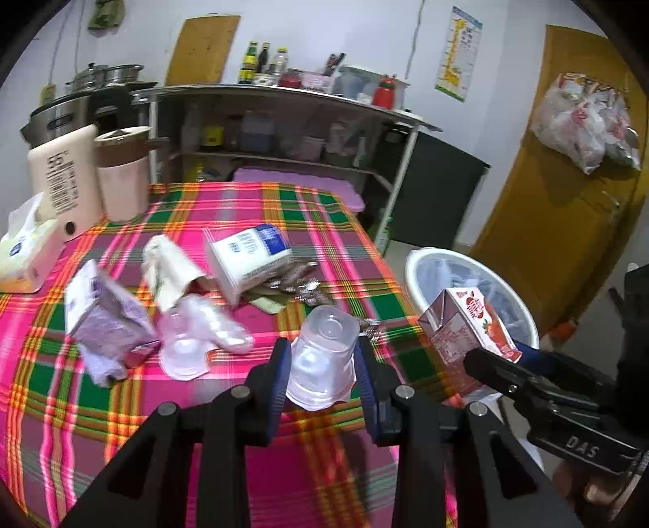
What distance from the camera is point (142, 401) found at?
132 millimetres

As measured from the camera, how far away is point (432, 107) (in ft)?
3.533

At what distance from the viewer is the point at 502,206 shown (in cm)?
124.0

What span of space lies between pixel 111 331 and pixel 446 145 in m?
1.474

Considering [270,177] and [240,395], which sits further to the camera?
[270,177]

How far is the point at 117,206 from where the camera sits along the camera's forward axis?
0.847 ft

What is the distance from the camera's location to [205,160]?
1.060m

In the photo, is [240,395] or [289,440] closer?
[240,395]

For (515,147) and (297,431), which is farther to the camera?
(515,147)

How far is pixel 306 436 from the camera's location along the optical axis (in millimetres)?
148

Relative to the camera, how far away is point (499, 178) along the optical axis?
3.932 ft

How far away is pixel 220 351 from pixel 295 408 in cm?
7.4

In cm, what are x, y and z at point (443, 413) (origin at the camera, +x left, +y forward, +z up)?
(-4.0, 6.5, -4.3)

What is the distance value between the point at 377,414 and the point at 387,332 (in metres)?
0.174

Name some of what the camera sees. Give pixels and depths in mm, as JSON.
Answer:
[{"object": "tablecloth", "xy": [227, 203], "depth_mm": 367}]

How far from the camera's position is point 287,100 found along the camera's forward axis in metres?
0.985

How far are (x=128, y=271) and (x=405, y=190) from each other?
132.9 cm

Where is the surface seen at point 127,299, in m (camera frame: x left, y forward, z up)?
(0.150, 0.151, -0.016)
